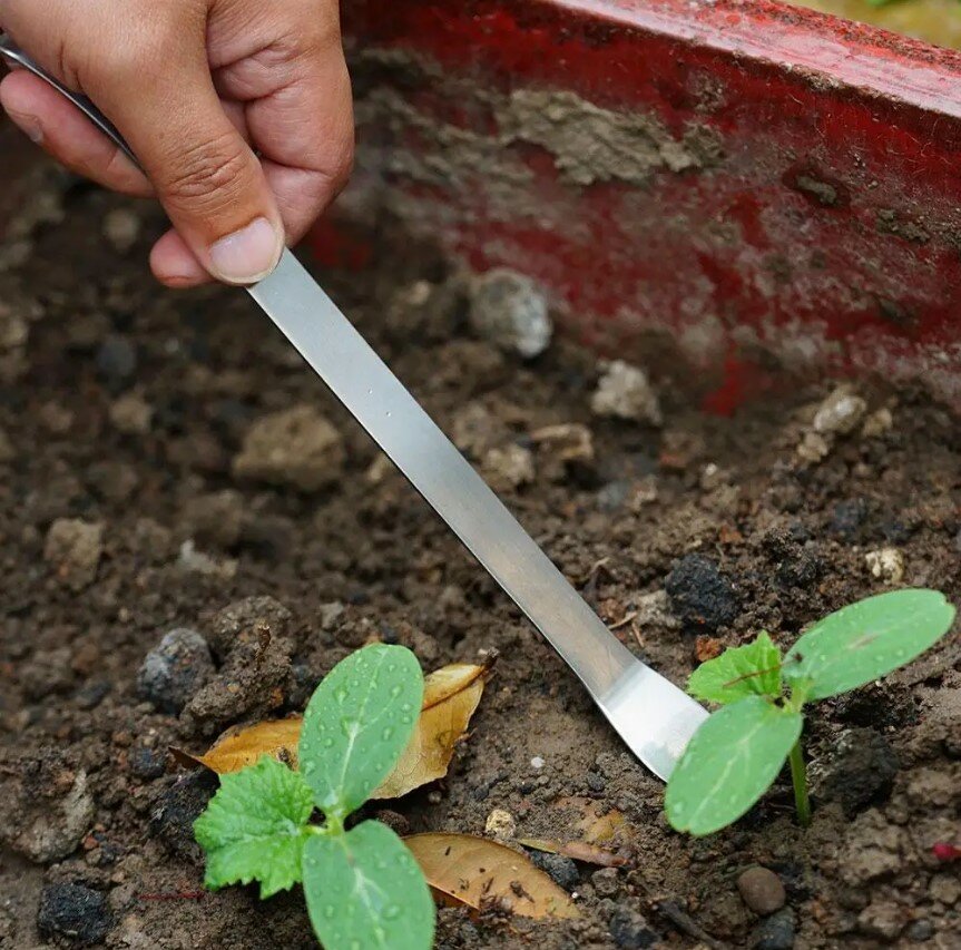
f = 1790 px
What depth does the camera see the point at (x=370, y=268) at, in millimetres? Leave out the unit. 470
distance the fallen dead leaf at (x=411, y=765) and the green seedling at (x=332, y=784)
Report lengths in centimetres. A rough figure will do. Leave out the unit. 3
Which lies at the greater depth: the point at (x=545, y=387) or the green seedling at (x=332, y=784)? point at (x=545, y=387)
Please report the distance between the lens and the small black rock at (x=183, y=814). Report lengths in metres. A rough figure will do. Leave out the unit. 0.34
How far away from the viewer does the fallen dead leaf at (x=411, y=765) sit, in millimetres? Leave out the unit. 347
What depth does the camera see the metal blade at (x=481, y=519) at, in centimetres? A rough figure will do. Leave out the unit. 36
